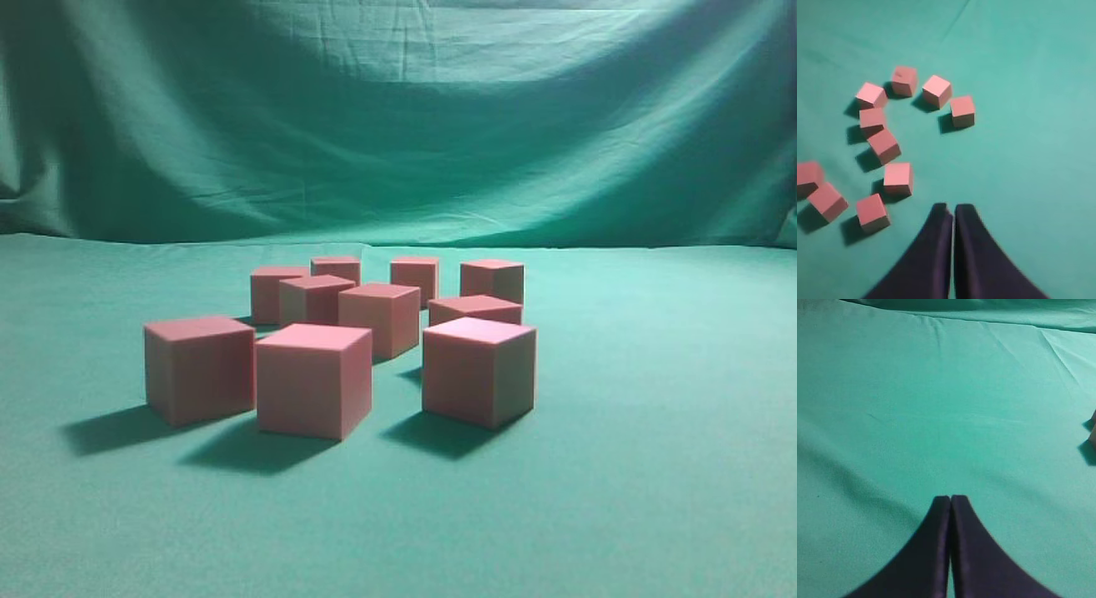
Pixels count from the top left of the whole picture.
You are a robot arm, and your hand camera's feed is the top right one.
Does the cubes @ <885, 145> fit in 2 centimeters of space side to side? no
